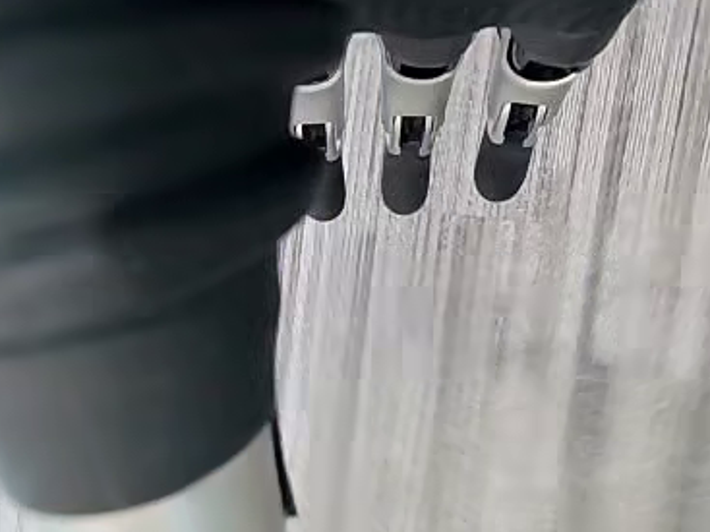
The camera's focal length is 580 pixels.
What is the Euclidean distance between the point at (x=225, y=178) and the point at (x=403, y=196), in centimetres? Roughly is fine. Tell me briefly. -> As the crow flies, the point at (x=225, y=178) to the point at (x=403, y=196) is 15 centimeters.
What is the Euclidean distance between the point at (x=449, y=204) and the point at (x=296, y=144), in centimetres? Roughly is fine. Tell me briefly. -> As the crow flies, the point at (x=449, y=204) to the point at (x=296, y=144) is 54 centimeters.
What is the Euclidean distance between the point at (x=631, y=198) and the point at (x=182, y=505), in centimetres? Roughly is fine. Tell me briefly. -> As the crow flies, the point at (x=631, y=198) to the point at (x=182, y=505) is 53 centimeters.
